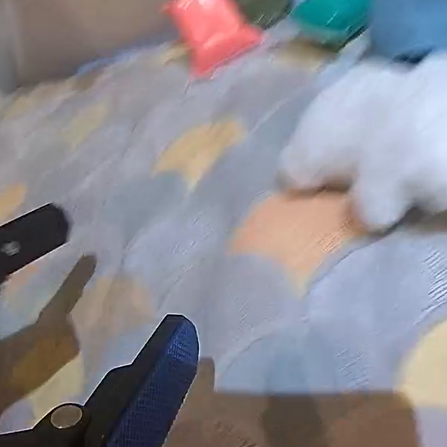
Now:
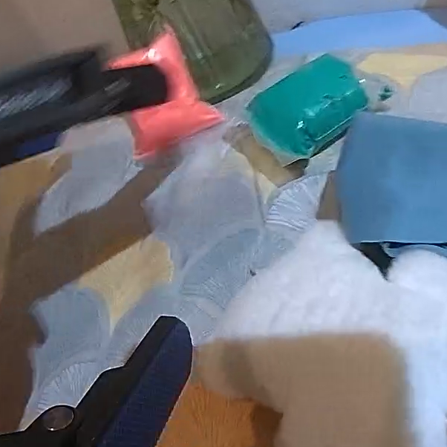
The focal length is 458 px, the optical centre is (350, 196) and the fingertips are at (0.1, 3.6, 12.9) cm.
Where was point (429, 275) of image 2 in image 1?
out of view
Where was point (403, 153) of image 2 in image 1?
out of view
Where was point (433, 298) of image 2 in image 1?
out of view
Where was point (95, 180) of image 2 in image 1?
[158, 104]
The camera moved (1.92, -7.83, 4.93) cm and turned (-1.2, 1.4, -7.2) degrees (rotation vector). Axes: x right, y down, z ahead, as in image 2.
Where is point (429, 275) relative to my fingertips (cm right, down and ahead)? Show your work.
In image 1: out of view, so can't triangulate
Depth by eye ≈ 13.3 cm
Right of the camera = (x − centre x) × depth ÷ focal length = (429 − 350) × 13.3 ÷ 458 = 2.3 cm
Down from the camera = (y − centre y) × depth ÷ focal length = (275 − 196) × 13.3 ÷ 458 = 2.3 cm
Offset = (right, down, depth) − fingertips = (2.3, 2.3, 13.3) − (0.1, 3.6, 12.9) = (2.2, -1.3, 0.4) cm
Between the fingers? maybe
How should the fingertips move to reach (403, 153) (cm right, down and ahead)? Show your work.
In image 1: out of view, so can't triangulate
Depth by eye ≈ 15.1 cm
Right of the camera = (x − centre x) × depth ÷ focal length = (403 − 350) × 15.1 ÷ 458 = 1.7 cm
Down from the camera = (y − centre y) × depth ÷ focal length = (153 − 196) × 15.1 ÷ 458 = -1.4 cm
Offset = (right, down, depth) − fingertips = (1.7, -1.4, 15.1) − (0.1, 3.6, 12.9) = (1.6, -5.0, 2.2) cm
Between the fingers? no
